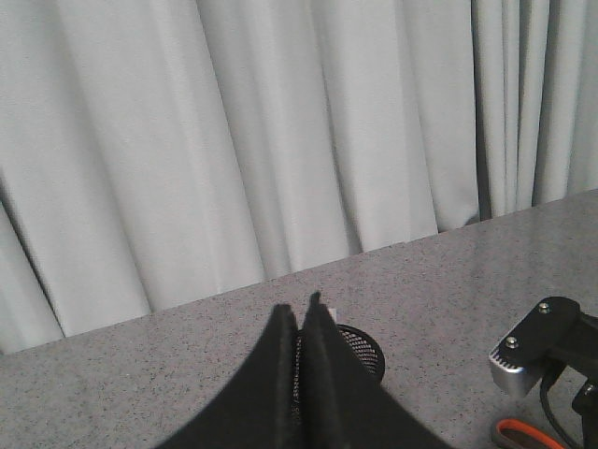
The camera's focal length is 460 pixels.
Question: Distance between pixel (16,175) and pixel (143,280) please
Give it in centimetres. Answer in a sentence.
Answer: The real-world distance between pixel (16,175) and pixel (143,280) is approximately 20.4cm.

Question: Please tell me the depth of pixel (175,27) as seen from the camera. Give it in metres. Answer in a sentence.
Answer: Pixel (175,27) lies at roughly 0.493m from the camera.

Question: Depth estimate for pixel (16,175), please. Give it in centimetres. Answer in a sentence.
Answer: Measured from the camera, pixel (16,175) is 49.5cm away.

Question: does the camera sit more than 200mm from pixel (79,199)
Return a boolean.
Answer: True

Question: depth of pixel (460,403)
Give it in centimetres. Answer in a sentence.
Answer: In camera coordinates, pixel (460,403) has a depth of 42.7cm.

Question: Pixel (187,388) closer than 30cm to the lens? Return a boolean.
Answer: False

